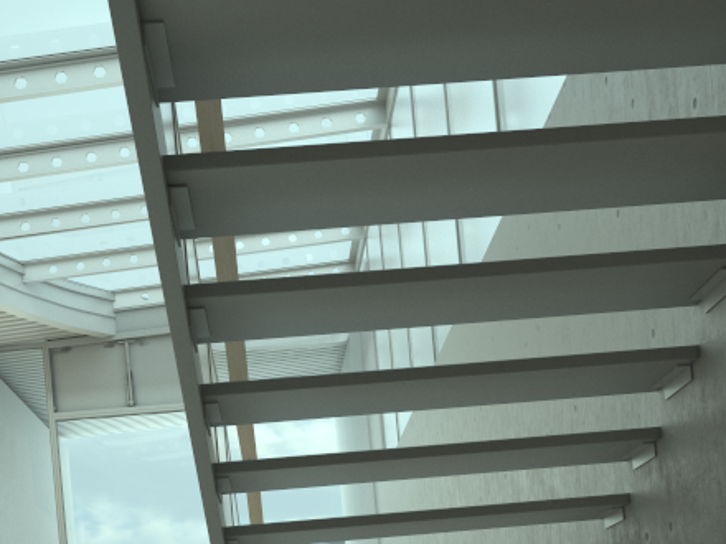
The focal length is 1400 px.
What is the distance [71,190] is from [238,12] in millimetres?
11473

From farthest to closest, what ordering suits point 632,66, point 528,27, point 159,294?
point 159,294 > point 632,66 > point 528,27

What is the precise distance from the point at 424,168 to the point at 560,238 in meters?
2.82

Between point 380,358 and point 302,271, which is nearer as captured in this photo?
point 380,358

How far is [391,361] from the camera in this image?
47.5 feet

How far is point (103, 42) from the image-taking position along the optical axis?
37.1 ft

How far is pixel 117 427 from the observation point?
691 inches

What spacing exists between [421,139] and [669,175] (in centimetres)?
71

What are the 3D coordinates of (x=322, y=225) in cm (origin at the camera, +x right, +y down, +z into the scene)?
(-11, -11, 387)

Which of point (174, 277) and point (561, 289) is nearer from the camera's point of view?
point (174, 277)

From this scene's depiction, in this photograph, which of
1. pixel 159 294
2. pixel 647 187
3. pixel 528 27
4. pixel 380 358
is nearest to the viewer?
pixel 528 27

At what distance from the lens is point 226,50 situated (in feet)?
10.6

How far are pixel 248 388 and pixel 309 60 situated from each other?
4.08ft

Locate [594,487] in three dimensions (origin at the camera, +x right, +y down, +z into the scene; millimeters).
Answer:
(954, 861, 5760)

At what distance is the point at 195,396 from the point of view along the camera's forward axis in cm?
413

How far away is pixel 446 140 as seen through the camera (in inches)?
137

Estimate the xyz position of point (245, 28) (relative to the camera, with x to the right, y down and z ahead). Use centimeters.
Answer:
(-24, -48, 315)

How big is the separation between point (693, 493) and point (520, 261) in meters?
1.08

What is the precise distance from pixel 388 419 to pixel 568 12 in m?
12.2

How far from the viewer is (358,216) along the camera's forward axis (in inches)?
151

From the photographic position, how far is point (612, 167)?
3668 millimetres

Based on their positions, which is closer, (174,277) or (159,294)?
(174,277)

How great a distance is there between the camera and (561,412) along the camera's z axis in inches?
250
